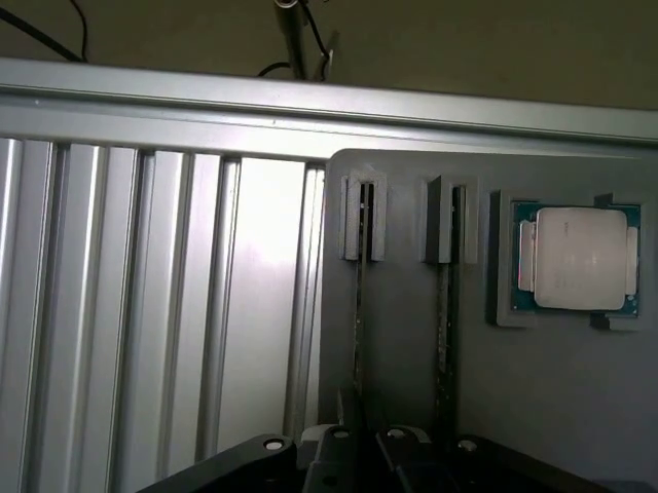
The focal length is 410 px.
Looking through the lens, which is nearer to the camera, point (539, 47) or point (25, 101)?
point (25, 101)

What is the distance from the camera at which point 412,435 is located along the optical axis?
4.27 inches

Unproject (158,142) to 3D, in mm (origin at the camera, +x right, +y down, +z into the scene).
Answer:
(-79, -51, 188)

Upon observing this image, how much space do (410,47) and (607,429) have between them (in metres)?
1.045

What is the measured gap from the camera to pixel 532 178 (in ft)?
0.574

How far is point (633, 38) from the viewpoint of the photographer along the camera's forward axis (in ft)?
3.352

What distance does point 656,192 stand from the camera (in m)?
0.173

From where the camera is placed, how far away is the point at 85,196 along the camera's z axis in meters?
0.188

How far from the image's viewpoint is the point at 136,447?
186 mm

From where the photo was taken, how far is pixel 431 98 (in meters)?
0.188

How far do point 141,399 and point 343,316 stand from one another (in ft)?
0.338

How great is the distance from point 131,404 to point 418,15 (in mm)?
1127

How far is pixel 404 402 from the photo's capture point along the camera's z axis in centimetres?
17.4

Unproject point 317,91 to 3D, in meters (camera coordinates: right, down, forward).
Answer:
(-0.005, -0.075, 0.188)

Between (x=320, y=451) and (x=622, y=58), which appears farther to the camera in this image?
(x=622, y=58)

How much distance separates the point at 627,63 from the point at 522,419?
1.218m

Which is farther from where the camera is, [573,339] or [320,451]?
[573,339]

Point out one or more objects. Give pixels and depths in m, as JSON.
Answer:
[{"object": "processor", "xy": [578, 258], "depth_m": 0.163}, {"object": "holder", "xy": [401, 340], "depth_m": 0.175}, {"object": "ram", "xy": [359, 309], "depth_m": 0.170}]
